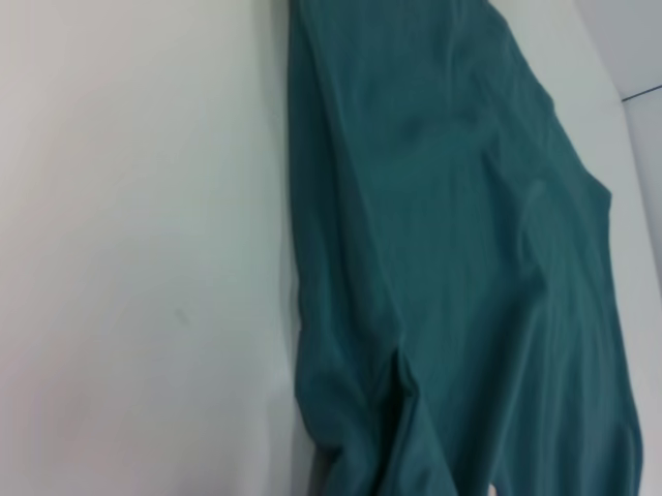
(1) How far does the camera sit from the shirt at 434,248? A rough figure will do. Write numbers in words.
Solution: three hundred forty-two millimetres
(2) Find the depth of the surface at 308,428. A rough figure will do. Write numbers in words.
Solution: two hundred twenty-five millimetres
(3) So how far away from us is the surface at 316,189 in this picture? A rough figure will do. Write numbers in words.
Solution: two hundred fifty-eight millimetres
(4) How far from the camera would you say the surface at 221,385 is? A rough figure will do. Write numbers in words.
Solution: one hundred ninety-eight millimetres
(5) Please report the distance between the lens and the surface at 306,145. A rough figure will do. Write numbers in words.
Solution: two hundred sixty-four millimetres
